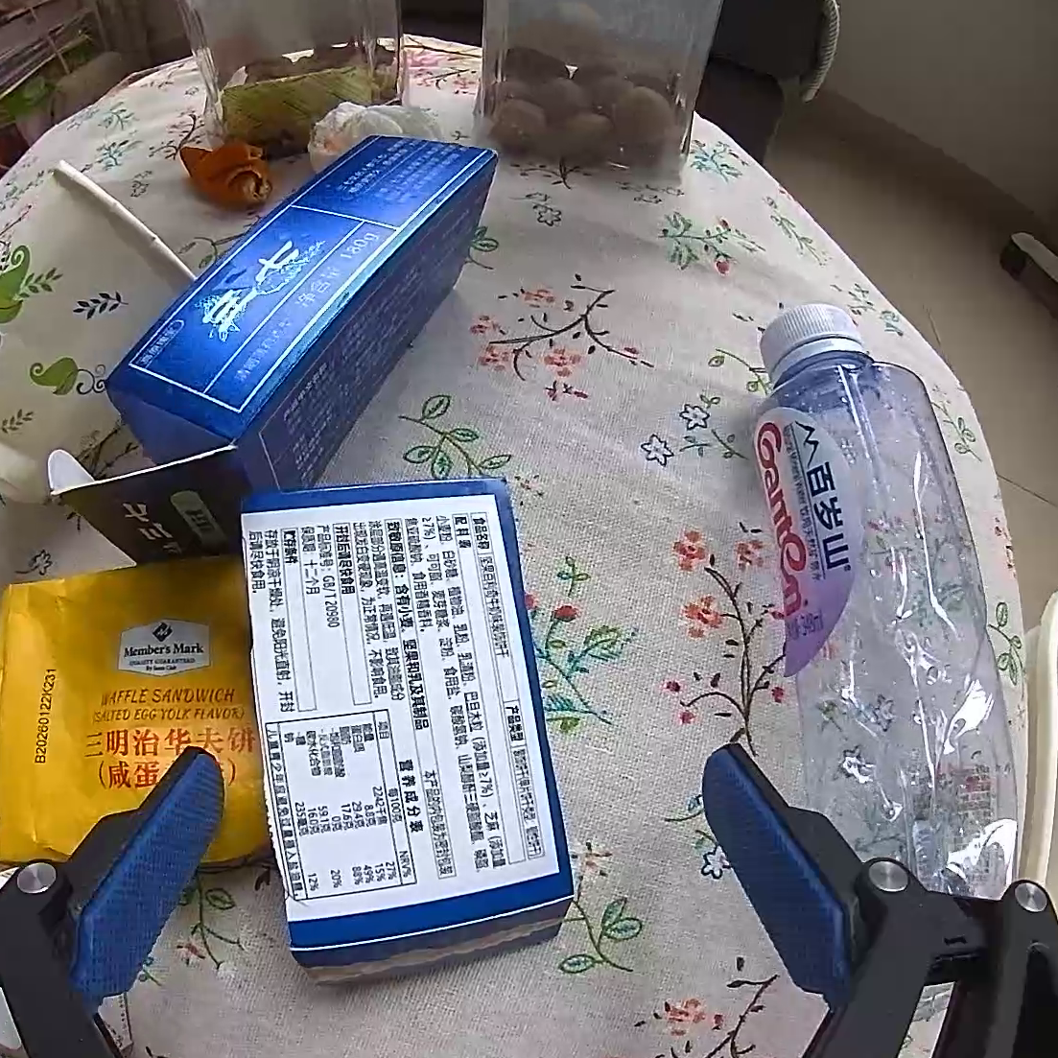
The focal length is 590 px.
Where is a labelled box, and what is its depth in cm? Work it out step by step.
Location: (398, 702)
Endpoints: (261, 744), (540, 700)
Apparent size = √((540 - 261)² + (744 - 700)²) = 282 px
Physical size ≈ 5.4 cm
Distance = focal length · physical size / apparent size = 590 · 5.4 / 282 = 11.3 cm
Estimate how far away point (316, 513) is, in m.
0.114
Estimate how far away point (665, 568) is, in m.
0.148
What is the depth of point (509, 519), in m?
0.125
